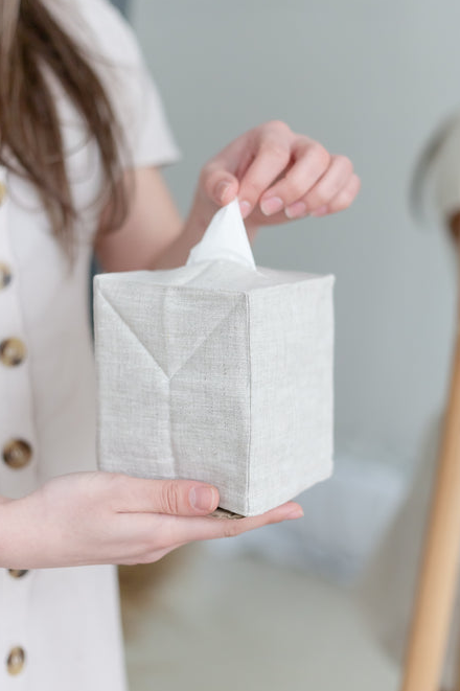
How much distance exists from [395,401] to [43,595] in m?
2.04

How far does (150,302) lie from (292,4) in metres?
2.19

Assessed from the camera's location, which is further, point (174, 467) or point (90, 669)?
point (90, 669)

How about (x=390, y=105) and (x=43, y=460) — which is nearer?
(x=43, y=460)

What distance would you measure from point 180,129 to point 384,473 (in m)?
1.27

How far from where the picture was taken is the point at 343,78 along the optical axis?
247 centimetres

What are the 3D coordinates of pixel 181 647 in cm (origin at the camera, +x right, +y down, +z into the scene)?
(-12, 75, 201)

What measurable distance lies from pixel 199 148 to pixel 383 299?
763 mm

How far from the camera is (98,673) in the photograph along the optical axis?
72cm

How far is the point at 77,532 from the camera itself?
48cm

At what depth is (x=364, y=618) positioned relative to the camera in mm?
1339

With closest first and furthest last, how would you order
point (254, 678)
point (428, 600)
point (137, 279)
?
point (137, 279)
point (428, 600)
point (254, 678)

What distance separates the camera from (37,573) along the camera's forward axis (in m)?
0.66

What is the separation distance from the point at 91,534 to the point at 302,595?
6.24 ft

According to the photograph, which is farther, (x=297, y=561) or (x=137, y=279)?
(x=297, y=561)

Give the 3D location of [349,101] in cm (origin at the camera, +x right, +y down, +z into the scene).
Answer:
(37, -75, 248)

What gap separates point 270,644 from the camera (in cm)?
203

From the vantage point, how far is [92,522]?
0.48 m

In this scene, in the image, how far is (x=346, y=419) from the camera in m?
2.67

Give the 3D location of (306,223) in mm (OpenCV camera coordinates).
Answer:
(248, -395, 2613)

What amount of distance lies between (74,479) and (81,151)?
1.14 ft

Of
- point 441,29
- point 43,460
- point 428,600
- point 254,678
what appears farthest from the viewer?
point 441,29

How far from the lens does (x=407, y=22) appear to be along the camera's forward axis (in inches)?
92.6
